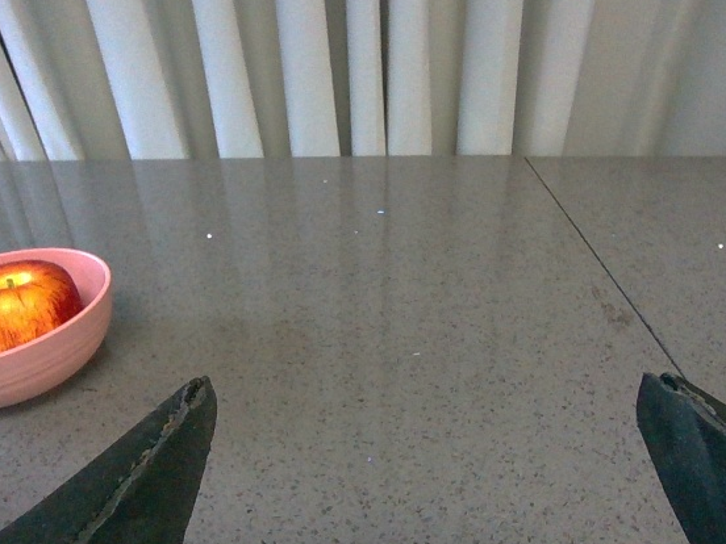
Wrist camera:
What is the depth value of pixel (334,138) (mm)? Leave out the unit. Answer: 719
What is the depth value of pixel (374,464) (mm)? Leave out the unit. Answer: 280
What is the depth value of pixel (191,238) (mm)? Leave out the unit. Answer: 519
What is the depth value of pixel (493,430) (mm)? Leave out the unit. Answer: 299
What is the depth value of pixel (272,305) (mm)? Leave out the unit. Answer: 413
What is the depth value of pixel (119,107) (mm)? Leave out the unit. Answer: 694
